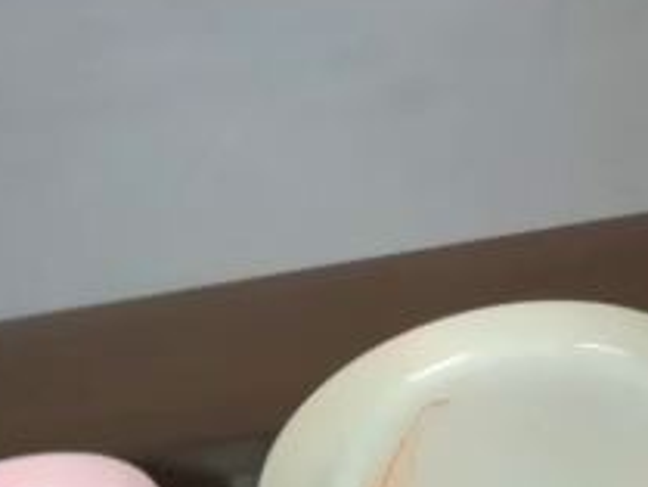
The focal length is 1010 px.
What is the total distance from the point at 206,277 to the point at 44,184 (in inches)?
4.36

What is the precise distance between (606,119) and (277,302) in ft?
0.73

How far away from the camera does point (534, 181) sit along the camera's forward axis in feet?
1.98

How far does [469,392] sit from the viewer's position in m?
0.42

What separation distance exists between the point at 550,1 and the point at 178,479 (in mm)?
322

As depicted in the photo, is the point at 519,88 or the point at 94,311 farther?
the point at 94,311

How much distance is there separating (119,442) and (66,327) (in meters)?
0.17

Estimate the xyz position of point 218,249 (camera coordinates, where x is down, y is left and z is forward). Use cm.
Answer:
(0.6, 6.3, 65.9)

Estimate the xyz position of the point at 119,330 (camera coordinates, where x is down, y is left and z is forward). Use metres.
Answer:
(0.055, 0.122, 0.641)

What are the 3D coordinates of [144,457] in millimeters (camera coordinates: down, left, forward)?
(103, 84, 491)

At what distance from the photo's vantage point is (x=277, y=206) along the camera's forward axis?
2.098ft

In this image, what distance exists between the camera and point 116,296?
68.6cm

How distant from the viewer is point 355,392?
421mm

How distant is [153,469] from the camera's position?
469 mm

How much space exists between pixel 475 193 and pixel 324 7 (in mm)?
137

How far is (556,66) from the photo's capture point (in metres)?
0.57

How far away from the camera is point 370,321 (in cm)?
56.3

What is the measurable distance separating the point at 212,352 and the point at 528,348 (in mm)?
213

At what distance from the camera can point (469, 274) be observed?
585 millimetres
